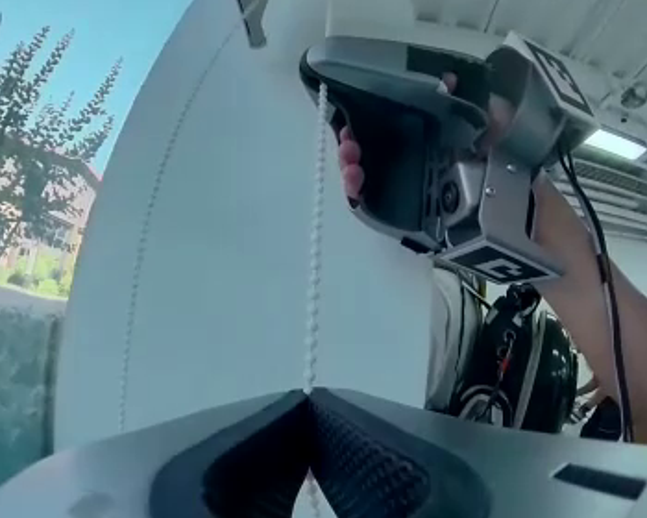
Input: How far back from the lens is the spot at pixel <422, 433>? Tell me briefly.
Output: Around 6.7 cm.
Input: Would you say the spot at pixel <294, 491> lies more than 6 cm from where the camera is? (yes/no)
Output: yes
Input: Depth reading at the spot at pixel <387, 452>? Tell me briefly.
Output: About 6.4 cm.
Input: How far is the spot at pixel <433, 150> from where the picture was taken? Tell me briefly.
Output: Somewhere near 16.0 cm.
